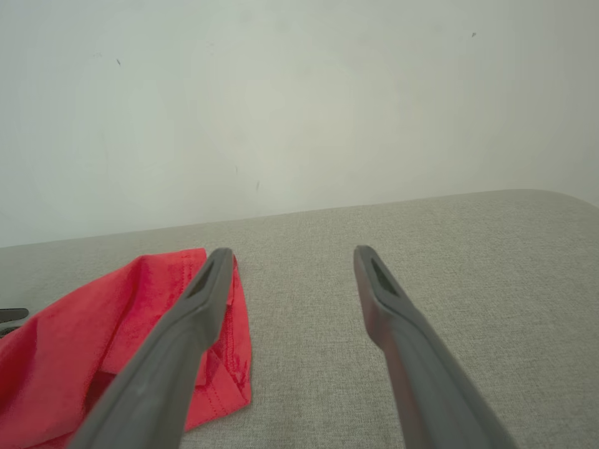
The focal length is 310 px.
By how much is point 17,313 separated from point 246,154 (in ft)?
1.298

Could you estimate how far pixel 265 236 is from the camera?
0.384m

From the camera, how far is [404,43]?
1.570 ft

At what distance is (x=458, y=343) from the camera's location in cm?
20.4

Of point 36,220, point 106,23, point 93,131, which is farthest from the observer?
point 36,220

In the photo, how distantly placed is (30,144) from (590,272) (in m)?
0.863

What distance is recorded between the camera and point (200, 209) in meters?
0.622

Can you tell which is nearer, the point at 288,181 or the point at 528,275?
the point at 528,275

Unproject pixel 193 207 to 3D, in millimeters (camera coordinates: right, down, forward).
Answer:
(-211, -33, 620)

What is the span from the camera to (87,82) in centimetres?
53.9

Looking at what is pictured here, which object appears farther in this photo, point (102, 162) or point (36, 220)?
point (36, 220)

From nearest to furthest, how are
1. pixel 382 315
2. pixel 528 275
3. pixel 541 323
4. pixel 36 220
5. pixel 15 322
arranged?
pixel 382 315 → pixel 541 323 → pixel 528 275 → pixel 15 322 → pixel 36 220

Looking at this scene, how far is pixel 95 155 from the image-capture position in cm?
59.1

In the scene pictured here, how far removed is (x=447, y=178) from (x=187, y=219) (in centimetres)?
50.9

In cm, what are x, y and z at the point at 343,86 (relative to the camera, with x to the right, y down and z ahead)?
(7.2, -22.3, 51.1)

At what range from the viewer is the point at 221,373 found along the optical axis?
0.618 feet

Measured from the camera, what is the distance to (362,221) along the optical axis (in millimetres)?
386

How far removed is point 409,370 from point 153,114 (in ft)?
1.986

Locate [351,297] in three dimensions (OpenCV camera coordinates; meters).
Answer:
(0.045, 0.063, 0.258)

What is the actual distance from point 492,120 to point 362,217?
0.309m

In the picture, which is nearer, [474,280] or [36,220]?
[474,280]

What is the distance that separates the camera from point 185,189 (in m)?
0.607

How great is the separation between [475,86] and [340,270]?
406 millimetres
